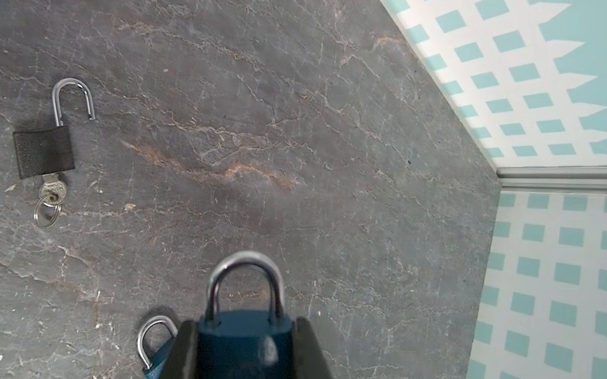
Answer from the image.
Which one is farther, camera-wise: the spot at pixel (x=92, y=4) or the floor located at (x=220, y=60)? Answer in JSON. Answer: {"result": "floor located at (x=220, y=60)"}
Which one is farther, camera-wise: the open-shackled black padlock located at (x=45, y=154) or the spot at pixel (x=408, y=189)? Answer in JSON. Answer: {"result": "spot at pixel (x=408, y=189)"}
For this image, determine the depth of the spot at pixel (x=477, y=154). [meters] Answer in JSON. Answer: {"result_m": 0.656}
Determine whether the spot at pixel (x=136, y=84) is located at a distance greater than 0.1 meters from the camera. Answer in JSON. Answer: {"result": true}
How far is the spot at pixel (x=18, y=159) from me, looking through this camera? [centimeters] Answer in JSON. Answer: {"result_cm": 18.4}
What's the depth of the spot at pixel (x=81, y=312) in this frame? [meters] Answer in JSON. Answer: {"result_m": 0.225}
